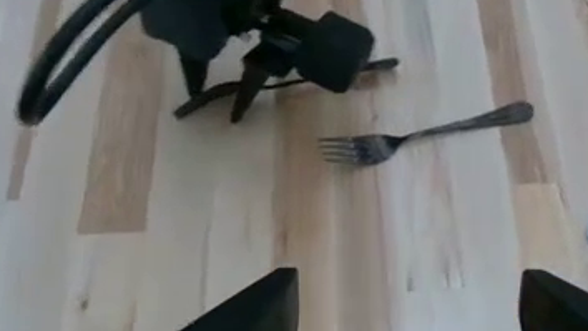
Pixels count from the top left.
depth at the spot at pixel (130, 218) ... 38.9 centimetres
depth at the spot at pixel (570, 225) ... 36.7 centimetres
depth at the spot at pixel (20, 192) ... 40.4 centimetres
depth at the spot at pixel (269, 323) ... 8.3 centimetres
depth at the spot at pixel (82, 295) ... 36.6 centimetres
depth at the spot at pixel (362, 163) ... 39.8 centimetres
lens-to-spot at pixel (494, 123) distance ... 40.8 centimetres
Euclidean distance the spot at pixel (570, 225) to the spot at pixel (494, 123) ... 9.6 centimetres
